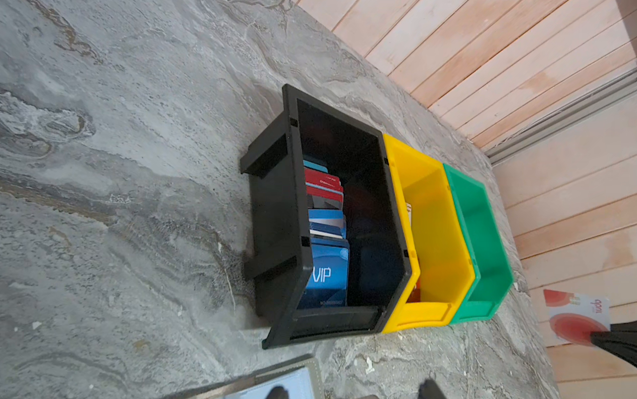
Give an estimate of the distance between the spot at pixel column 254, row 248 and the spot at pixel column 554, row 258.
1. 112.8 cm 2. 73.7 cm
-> 2
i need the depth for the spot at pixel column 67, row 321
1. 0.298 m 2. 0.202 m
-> 2
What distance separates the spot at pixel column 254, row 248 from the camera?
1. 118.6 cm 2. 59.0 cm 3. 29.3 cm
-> 3
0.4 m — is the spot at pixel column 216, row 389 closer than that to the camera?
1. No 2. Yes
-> 2
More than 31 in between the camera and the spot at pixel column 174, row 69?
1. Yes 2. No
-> 2
